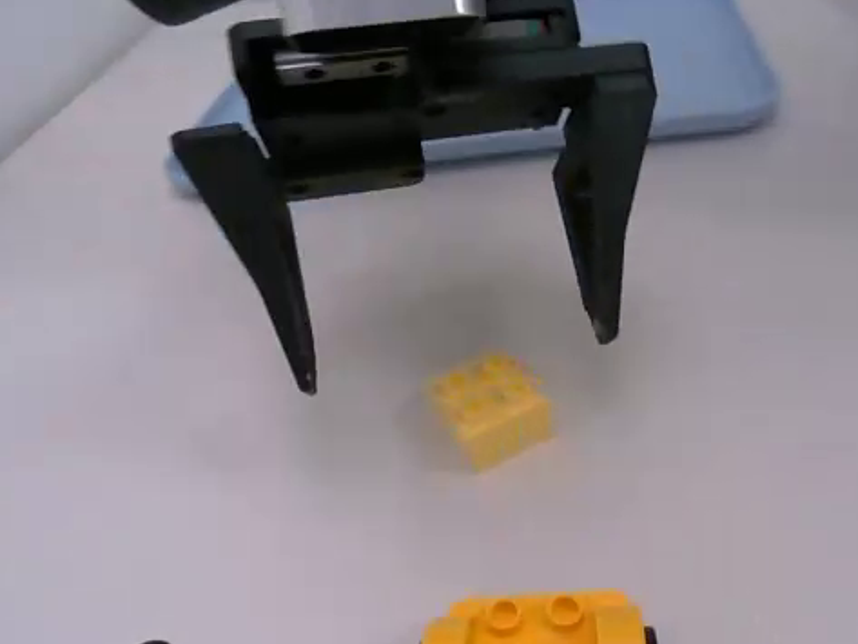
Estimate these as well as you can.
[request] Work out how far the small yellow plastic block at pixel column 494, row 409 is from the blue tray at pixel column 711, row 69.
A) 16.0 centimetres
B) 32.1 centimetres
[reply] B)
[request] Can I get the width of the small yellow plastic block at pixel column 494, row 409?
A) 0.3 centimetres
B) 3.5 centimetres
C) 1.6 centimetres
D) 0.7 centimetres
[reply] B)
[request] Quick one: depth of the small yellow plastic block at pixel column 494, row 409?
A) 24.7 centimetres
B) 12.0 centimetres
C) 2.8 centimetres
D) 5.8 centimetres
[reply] A)
